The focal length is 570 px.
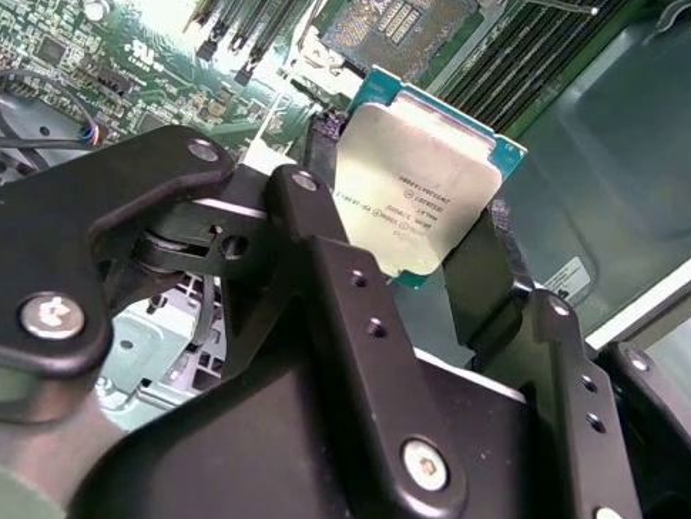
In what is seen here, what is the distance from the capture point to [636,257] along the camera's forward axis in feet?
0.64

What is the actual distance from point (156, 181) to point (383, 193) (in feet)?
0.22

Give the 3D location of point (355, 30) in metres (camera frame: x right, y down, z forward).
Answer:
(0.005, -0.111, 0.266)

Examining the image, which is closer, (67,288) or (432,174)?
(67,288)

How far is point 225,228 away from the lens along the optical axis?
10.5 cm

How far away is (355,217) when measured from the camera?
0.15 m

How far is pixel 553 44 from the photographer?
269 millimetres

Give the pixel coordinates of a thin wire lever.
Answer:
[552, 3]

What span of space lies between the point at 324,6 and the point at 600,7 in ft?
0.43

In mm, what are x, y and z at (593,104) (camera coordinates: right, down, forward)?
(119, -74, 264)

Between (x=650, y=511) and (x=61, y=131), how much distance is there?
31.9 centimetres

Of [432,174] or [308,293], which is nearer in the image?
[308,293]

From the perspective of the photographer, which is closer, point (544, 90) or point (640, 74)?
point (640, 74)

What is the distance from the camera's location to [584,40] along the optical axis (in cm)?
26.8

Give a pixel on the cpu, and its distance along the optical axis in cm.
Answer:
(421, 191), 14.5 cm

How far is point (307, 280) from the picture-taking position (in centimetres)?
8.7

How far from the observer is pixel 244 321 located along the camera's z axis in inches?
4.21

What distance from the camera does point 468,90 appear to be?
284 mm
